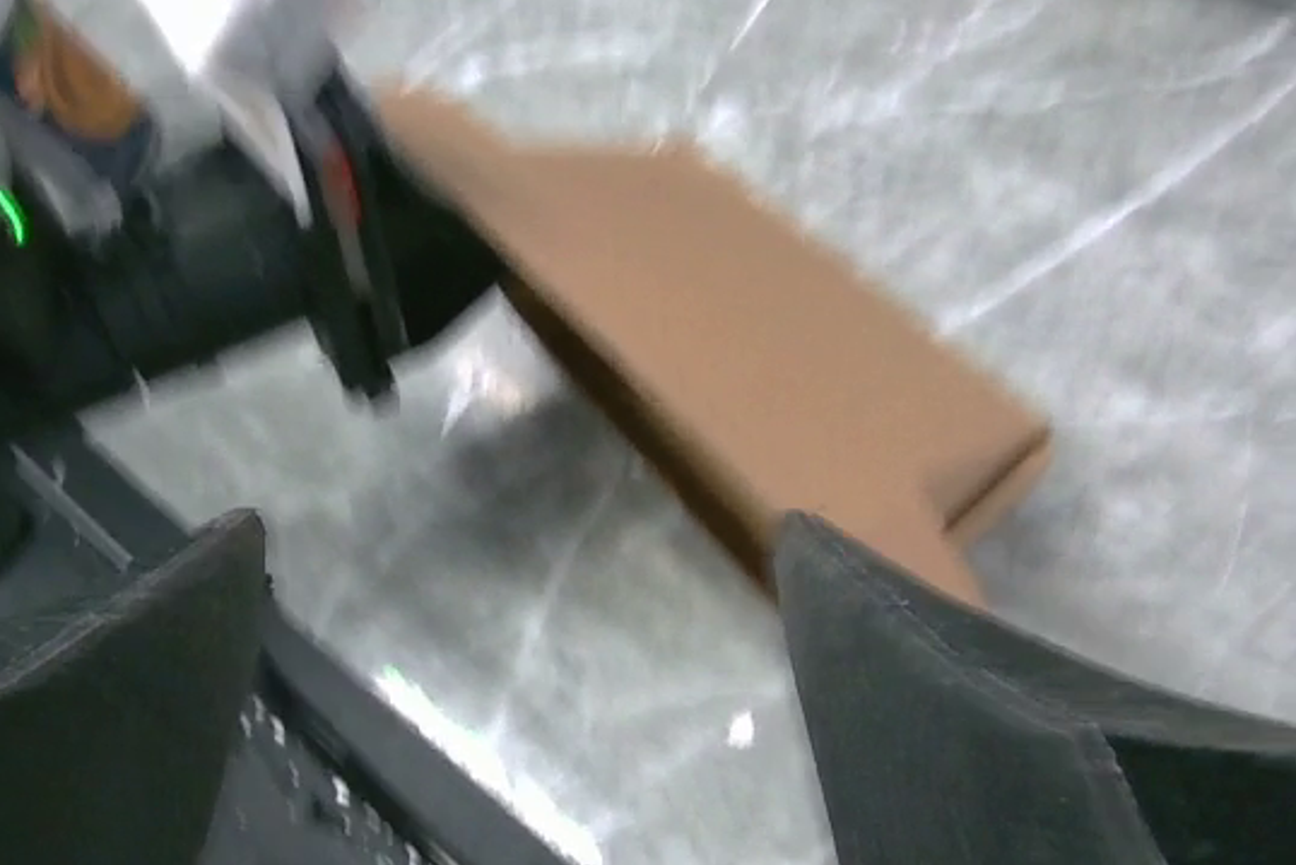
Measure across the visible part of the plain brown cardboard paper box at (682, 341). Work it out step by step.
True size ~ 10.2 cm
Opposite edges: (616, 425), (781, 218)
Size in the image = sqrt((781 - 616)**2 + (425 - 218)**2) = 265 px
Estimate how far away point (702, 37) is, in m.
0.45
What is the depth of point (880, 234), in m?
0.39
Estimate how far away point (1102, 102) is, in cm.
37.8
